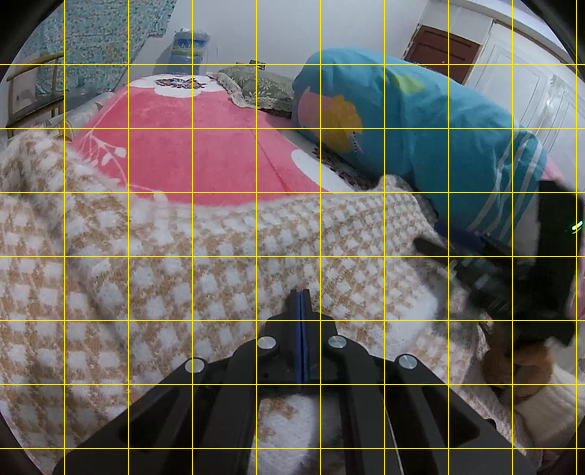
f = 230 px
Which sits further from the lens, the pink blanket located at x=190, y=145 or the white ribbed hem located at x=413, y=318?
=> That's the pink blanket.
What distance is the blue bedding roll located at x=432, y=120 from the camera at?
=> The blue bedding roll located at x=432, y=120 sits about 0.209 metres away.
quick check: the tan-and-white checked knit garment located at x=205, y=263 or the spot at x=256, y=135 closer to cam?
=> The tan-and-white checked knit garment located at x=205, y=263 sits closer.
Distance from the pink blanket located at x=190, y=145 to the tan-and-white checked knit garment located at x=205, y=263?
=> Looks like 0.165 metres.
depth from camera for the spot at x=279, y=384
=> Roughly 0.069 metres.
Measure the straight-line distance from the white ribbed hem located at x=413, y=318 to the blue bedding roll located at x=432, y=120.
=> They're about 0.235 metres apart.
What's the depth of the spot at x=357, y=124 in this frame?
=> That's 0.274 metres.
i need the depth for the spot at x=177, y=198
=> It's 0.143 metres away.
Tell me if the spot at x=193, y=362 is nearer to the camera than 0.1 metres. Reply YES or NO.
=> YES.
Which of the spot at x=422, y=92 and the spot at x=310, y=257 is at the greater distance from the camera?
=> That's the spot at x=422, y=92.
